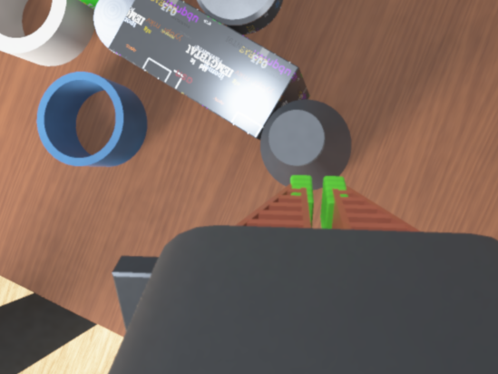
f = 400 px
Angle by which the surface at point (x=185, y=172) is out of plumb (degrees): 90
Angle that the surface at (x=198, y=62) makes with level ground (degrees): 0
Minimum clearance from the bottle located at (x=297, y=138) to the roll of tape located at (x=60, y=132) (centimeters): 15.1
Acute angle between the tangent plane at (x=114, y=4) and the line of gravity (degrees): 81
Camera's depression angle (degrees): 77
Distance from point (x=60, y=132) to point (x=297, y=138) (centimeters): 30.9
